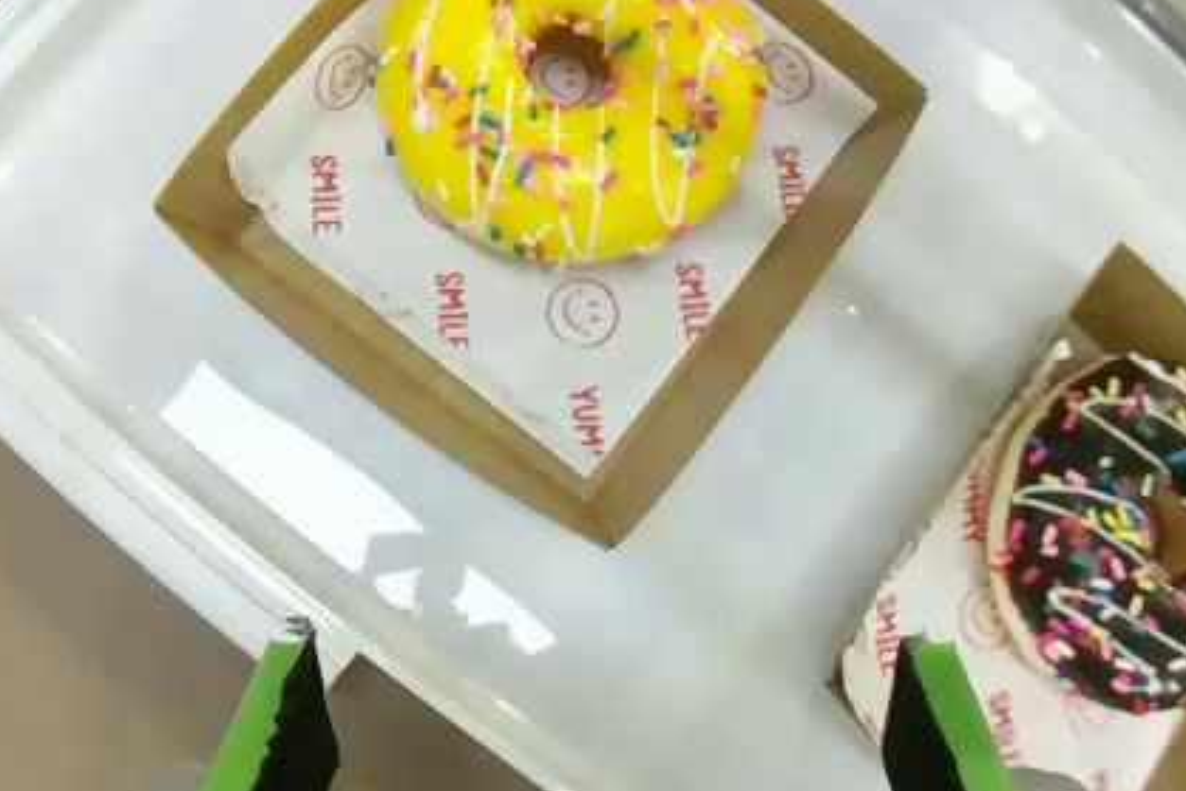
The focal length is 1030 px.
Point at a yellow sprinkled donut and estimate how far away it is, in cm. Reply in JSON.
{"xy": [588, 168], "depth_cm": 22.6}
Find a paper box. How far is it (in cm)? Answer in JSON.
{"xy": [1178, 769], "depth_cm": 24.5}
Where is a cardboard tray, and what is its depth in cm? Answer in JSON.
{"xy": [605, 500], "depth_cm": 23.4}
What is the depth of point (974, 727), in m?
0.12
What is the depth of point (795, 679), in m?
0.24
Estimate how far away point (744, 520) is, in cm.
25.0
